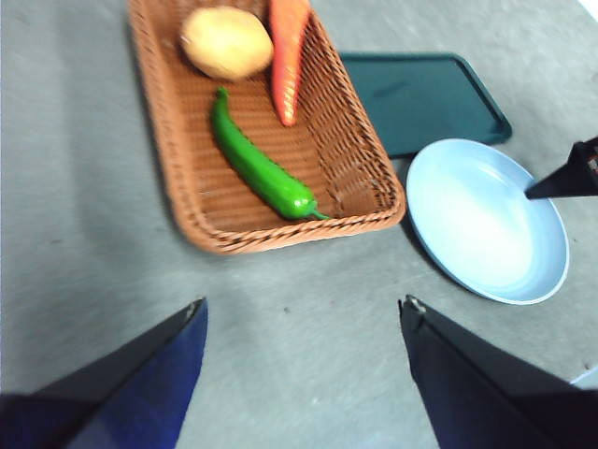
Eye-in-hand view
Input: What distance separates the spot at (99, 123) from the camera? Measure in centimeters.
Output: Looks like 37.4 centimeters.
Input: Tell me if the plate at (486, 220) is nearer to the camera than 80 centimeters. Return a boolean.
Output: true
Input: The spot at (196, 418) is further than the spot at (468, 340) by how much? Measure in centimeters.
Output: Roughly 19.0 centimeters.
Input: Is the spot at (220, 33) further back in the scene than the spot at (84, 231)? Return a boolean.
Output: true
Input: distance from camera to the spot at (326, 116)? Measure in centimeters.
Output: The depth is 42.6 centimeters.
Input: What distance separates the spot at (99, 123) from the plate at (486, 220)? Measure in centimeters.
Output: I get 40.7 centimeters.
Input: how far away is the spot at (345, 319) from the camera in this shot
Measure in centimeters.
Output: Close to 36.2 centimeters.
